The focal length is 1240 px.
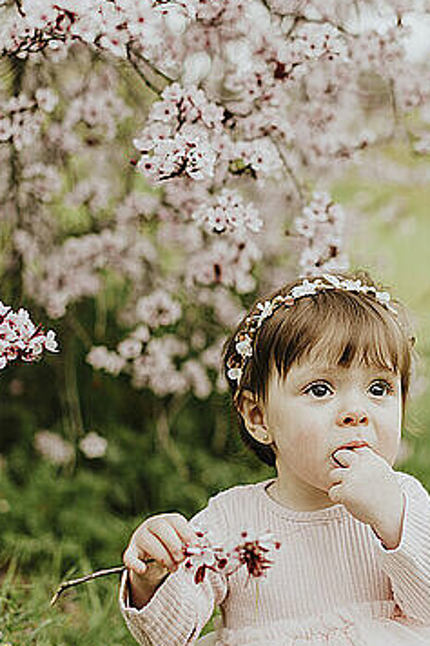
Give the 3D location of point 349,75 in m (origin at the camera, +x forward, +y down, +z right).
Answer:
(3.08, -0.62, 0.33)

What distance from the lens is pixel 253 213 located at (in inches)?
96.5

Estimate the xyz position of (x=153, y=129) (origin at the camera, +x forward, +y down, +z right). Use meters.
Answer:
(2.32, -0.36, -0.12)

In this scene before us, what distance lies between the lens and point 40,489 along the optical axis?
375cm

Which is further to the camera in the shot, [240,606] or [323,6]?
[323,6]

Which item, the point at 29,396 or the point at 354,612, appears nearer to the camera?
the point at 354,612

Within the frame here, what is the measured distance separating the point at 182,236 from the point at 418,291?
9.93ft

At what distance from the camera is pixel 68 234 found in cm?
357

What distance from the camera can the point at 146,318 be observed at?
3280mm

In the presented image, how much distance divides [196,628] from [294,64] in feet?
3.76

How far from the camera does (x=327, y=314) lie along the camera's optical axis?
83.7 inches

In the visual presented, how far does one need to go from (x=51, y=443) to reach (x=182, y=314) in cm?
56

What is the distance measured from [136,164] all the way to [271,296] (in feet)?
1.17

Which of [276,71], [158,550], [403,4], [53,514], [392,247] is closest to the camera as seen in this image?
[158,550]

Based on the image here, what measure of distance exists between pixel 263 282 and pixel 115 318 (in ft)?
1.58

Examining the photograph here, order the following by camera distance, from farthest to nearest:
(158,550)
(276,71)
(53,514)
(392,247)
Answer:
(392,247) > (53,514) > (276,71) > (158,550)

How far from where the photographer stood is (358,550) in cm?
210

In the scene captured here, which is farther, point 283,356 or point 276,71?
point 276,71

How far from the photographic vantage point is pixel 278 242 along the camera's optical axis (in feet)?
12.8

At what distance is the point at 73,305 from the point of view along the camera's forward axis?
357 centimetres

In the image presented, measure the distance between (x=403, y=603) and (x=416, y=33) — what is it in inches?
62.3

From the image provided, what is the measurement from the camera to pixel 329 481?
6.71ft

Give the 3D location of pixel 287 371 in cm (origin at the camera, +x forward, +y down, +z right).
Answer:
(211, 8, 12)
